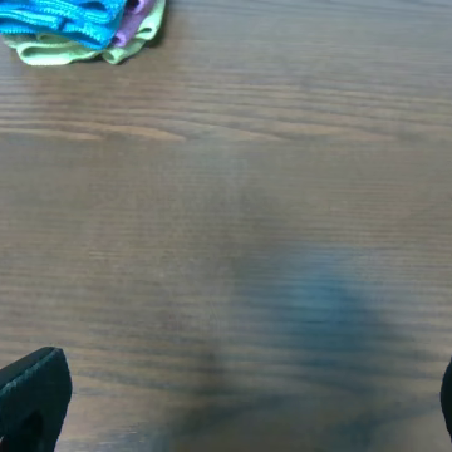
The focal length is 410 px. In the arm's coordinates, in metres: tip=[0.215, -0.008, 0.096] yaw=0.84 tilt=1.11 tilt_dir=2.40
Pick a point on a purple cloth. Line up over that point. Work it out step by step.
Purple cloth: at (131, 25)
Spot straight below the gripper: (242, 450)
Gap right in the image: about -0.104 m
Gap up in the image: about 0.321 m
Image right, in the arm's axes = (cos(yaw), sin(yaw)) = (cos(0.84), sin(0.84)) = (0.667, 0.745)
Image up, in the arm's axes = (-sin(yaw), cos(yaw)) = (-0.745, 0.667)
Move = gap right * image right + gap up * image up = -0.104 * (0.667, 0.745) + 0.321 * (-0.745, 0.667) = (-0.309, 0.137) m
New position = tip + move = (0.215, -0.008) + (-0.309, 0.137) = (-0.094, 0.129) m
Length of the move = sqrt((-0.309)^2 + 0.137^2) = 0.338 m
Lined up before the move (within 0.02 m)? 0.338 >= 0.02, so no
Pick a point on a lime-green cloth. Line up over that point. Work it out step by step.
Lime-green cloth: at (44, 49)
Spot straight below the gripper: (242, 450)
Gap right in the image: about -0.175 m
Gap up in the image: about 0.297 m
Image right, in the arm's axes = (cos(yaw), sin(yaw)) = (cos(0.84), sin(0.84)) = (0.667, 0.745)
Image up, in the arm's axes = (-sin(yaw), cos(yaw)) = (-0.745, 0.667)
Move = gap right * image right + gap up * image up = -0.175 * (0.667, 0.745) + 0.297 * (-0.745, 0.667) = (-0.338, 0.068) m
New position = tip + move = (0.215, -0.008) + (-0.338, 0.068) = (-0.123, 0.060) m
Length of the move = sqrt((-0.338)^2 + 0.068^2) = 0.345 m
Lined up before the move (within 0.02 m)? 0.345 >= 0.02, so no
